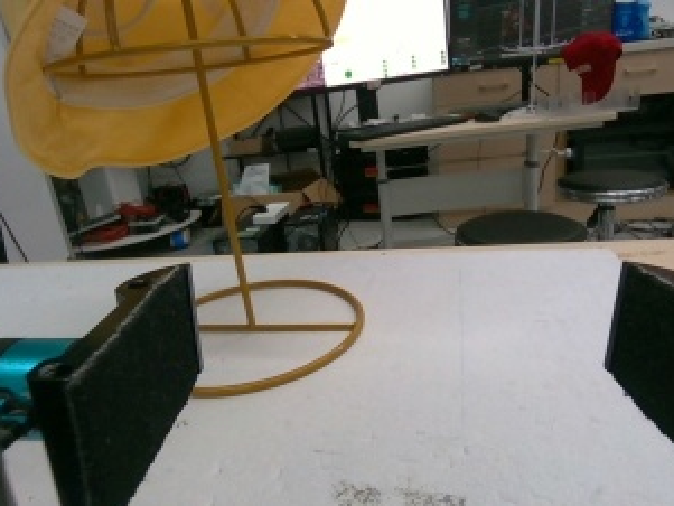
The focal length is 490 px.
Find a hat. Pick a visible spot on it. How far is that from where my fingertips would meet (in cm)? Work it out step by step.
Where the fingertips would meet: at (389, 296), depth ≈ 11.2 cm
Hat: at (594, 50), depth ≈ 138.2 cm
Ahead = object depth - fingertip depth = 138.2 - 11.2 = 127.0 cm
Right of the fingertips ≈ 68.6 cm
Down from the fingertips ≈ -62.8 cm
Distance = √(ahead² + right² + down²) = √(127.0² + 68.6² + (-62.8)²) = 157.4 cm
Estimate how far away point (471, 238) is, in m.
1.186
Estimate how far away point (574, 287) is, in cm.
35.1
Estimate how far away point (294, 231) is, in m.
1.846
